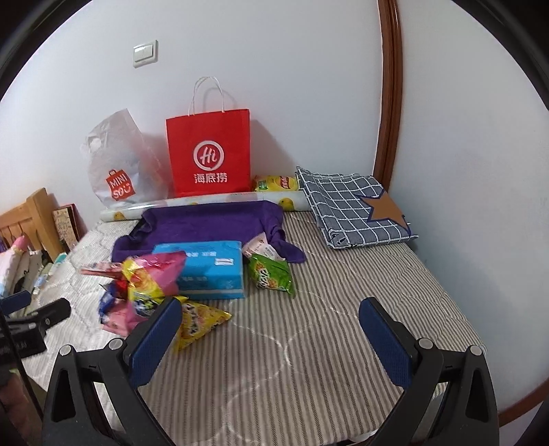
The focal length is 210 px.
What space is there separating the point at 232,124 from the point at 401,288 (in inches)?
21.03

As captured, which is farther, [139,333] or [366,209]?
[366,209]

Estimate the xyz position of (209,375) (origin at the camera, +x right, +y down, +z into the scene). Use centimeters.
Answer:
(-7.5, 16.5, 20.8)

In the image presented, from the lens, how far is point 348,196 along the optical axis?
1.878 ft

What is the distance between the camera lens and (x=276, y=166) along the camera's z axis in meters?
0.676

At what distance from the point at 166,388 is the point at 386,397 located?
26.6 cm

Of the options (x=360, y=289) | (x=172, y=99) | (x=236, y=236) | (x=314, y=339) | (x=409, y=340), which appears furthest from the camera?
(x=172, y=99)

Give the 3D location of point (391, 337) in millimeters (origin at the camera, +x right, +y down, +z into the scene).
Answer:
(50, 42, 72)

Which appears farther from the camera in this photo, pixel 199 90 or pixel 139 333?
pixel 199 90

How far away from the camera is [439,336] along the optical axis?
9.21 inches

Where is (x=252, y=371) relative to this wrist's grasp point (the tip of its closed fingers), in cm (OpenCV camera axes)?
(-2.4, 12.4, 8.9)

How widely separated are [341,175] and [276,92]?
34.2 cm

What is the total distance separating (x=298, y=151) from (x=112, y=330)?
682 millimetres

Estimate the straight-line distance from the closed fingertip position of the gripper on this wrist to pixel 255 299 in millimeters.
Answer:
201

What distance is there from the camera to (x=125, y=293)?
25.4cm

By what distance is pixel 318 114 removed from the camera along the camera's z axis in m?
0.582

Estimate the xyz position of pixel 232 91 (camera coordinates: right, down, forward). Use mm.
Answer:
(-117, -441, 516)

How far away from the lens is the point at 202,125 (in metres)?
0.472

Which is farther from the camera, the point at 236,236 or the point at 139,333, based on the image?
the point at 236,236

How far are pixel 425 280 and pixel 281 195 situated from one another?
1.376ft

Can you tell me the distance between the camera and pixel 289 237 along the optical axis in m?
0.475

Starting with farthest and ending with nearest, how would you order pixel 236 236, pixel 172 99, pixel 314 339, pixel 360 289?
pixel 172 99, pixel 236 236, pixel 360 289, pixel 314 339

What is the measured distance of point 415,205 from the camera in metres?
0.547

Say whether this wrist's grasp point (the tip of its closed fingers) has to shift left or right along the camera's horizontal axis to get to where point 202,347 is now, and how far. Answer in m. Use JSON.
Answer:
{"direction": "left", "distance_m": 0.091}

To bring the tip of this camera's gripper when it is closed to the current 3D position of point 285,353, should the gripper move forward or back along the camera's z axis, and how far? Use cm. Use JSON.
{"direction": "forward", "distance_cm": 11.2}

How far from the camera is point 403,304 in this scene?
11.77 inches

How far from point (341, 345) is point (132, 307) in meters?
0.275
